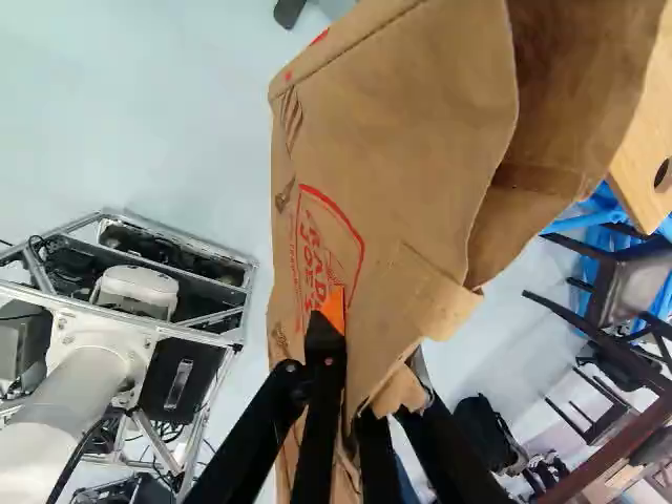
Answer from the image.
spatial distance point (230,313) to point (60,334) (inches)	13.1
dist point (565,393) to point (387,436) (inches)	130.9
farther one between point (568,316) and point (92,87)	point (568,316)
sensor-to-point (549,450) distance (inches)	118.0
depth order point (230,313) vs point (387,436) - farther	point (230,313)
